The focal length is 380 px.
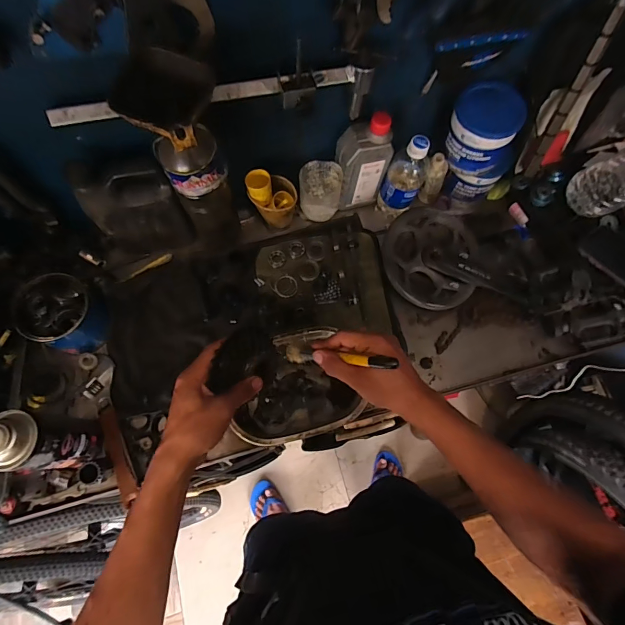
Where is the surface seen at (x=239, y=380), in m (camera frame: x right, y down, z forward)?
(-0.086, 0.081, 0.447)

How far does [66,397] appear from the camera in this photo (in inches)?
22.66

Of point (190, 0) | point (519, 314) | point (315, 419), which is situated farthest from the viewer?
point (519, 314)

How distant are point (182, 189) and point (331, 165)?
0.259 meters

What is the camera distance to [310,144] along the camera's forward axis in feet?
2.071

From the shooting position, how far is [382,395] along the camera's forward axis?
0.433m

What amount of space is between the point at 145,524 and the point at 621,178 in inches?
32.97

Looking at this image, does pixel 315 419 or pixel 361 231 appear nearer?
pixel 315 419

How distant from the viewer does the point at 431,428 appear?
16.35 inches

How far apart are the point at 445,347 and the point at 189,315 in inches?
16.80

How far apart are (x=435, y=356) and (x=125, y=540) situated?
480mm

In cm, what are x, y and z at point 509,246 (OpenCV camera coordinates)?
(34.5, -11.7, 66.4)

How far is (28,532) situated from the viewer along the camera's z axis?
83.2 cm

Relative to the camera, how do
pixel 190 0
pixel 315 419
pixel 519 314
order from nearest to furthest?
pixel 190 0
pixel 315 419
pixel 519 314

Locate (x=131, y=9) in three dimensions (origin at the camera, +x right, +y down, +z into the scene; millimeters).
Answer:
(-173, -288, 360)

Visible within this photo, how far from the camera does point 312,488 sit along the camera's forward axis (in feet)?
4.213

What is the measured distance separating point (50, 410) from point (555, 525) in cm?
66.0

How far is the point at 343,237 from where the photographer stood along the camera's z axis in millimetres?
668

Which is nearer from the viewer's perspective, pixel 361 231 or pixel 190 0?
pixel 190 0

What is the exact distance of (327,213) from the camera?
2.230 ft

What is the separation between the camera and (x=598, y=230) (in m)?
0.641

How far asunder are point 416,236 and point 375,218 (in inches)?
3.92

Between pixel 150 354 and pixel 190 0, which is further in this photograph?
pixel 150 354
